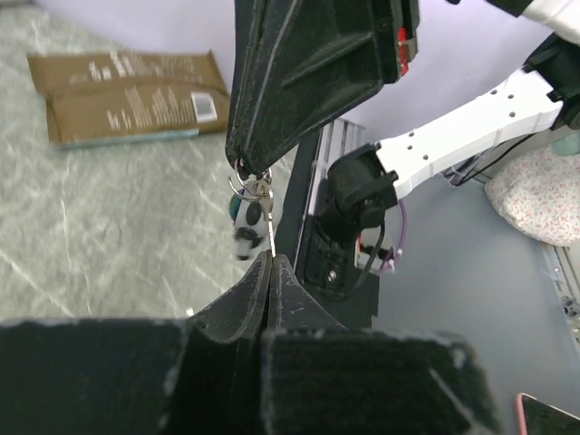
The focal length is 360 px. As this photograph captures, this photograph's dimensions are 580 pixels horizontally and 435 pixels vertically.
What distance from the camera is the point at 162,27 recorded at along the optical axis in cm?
64.1

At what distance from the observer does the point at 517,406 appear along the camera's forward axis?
1.568 ft

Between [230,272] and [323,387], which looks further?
[230,272]

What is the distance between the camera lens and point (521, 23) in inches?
21.37

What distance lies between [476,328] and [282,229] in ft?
1.083

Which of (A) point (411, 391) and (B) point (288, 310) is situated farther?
(B) point (288, 310)

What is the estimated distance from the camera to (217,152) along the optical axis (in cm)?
56.0

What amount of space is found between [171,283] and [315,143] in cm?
37.9

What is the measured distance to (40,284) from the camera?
1.202 feet

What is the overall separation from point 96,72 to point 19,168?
192mm

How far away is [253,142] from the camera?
0.133m

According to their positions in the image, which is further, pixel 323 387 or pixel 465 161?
pixel 465 161

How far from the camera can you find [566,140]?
0.627m

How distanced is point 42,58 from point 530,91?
25.84 inches

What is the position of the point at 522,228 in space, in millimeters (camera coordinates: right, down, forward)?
(472, 18, 710)

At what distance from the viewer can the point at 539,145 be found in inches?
25.90

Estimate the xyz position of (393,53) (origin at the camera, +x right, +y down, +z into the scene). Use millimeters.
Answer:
(46, -73, 155)

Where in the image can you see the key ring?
(243, 186)
